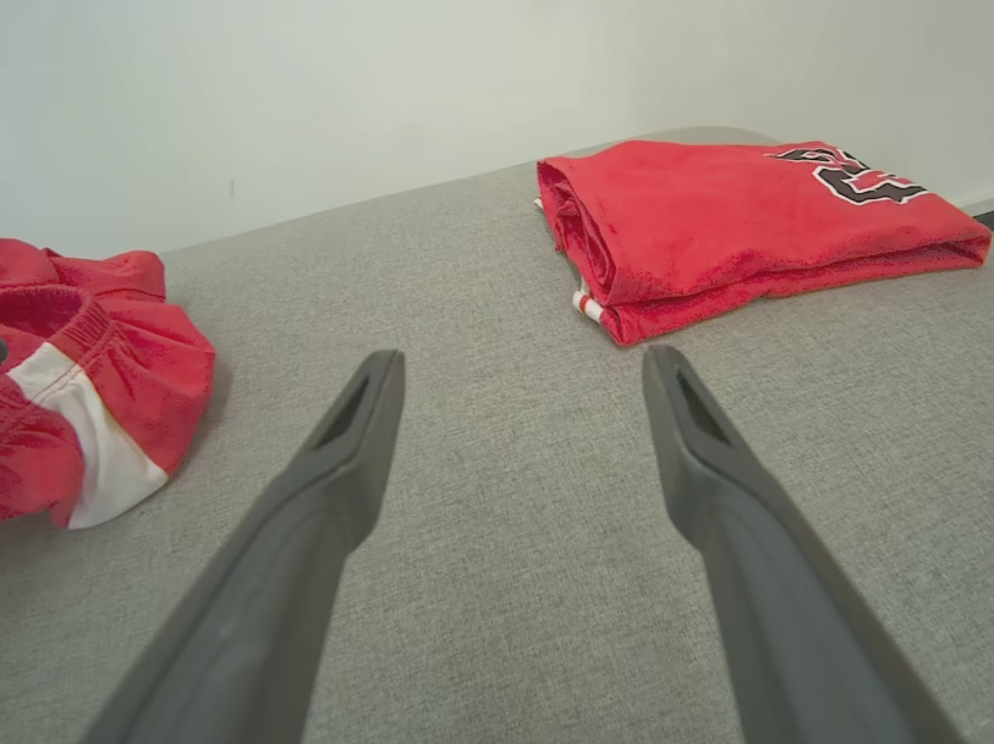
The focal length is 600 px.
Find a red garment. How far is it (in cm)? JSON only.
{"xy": [698, 229], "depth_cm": 29.1}
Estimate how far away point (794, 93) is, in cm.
72.7
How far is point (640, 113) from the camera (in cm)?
69.5
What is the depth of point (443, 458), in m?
0.239
